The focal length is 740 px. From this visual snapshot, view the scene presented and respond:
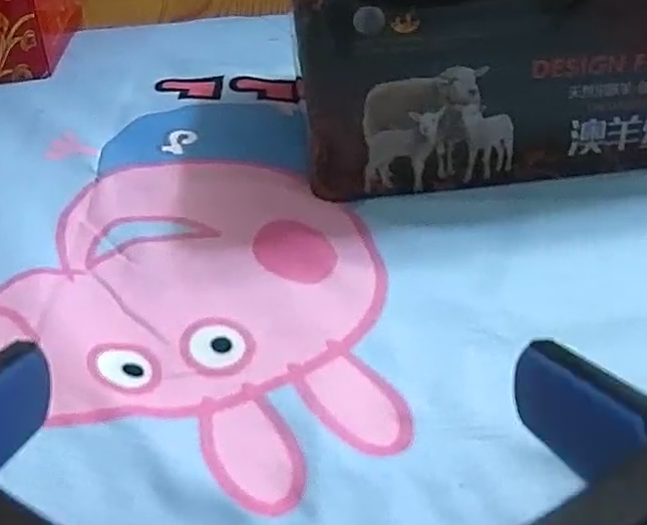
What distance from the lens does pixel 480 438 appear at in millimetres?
204

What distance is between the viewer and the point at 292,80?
387 millimetres

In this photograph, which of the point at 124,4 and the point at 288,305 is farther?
the point at 124,4

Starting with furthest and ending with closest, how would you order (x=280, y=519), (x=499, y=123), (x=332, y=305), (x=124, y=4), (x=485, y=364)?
(x=124, y=4) > (x=499, y=123) > (x=332, y=305) > (x=485, y=364) > (x=280, y=519)

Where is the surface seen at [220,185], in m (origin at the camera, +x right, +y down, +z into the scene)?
(-0.043, -0.032, 0.308)

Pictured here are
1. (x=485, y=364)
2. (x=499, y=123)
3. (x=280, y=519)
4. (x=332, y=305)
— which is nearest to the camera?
(x=280, y=519)

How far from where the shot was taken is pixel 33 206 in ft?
0.996

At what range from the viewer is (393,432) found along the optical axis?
0.684 ft

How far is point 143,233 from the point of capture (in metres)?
0.286

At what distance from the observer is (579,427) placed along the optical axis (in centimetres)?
11.8

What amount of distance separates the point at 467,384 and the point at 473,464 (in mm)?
29

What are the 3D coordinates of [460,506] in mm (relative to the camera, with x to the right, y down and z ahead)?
(36, 65, 188)

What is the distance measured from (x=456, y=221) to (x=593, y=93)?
0.075 metres

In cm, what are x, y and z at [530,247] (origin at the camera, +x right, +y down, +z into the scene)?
(7.6, -0.4, 26.6)

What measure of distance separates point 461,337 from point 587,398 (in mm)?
120

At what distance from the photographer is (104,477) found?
19.9cm

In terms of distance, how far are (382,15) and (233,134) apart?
11.4 cm

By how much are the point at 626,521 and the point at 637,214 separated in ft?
0.749

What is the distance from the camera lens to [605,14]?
25.3 cm

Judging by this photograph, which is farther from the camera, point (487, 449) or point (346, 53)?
point (346, 53)

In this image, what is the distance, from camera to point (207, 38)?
1.437 feet

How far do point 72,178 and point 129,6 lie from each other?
0.753 feet

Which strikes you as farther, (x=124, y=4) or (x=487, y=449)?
(x=124, y=4)
